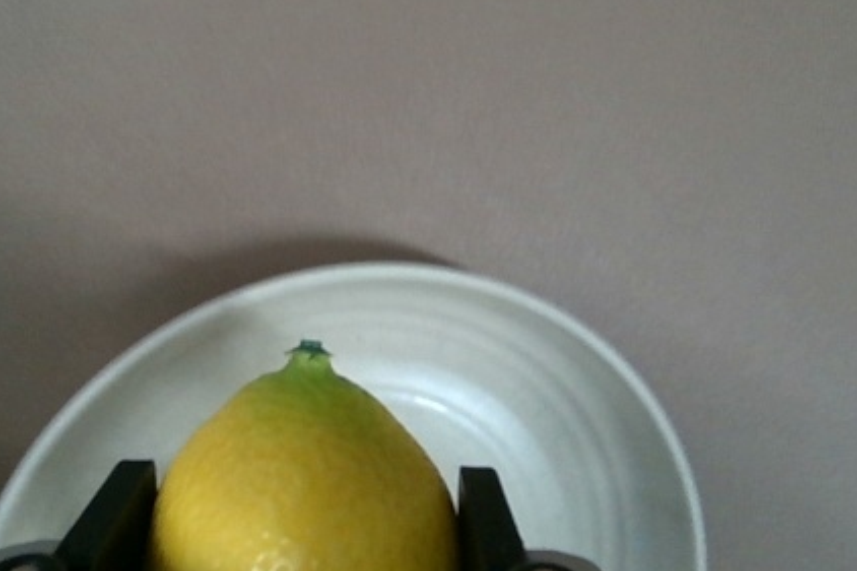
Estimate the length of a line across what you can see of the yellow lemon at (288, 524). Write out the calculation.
Actual size ≈ 5.4 cm
Opposite edges: (153, 524), (455, 524)
Size in pixels = 455 − 153 = 302 px
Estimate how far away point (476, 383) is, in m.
0.21
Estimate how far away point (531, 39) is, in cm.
21.6
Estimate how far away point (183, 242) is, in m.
0.20
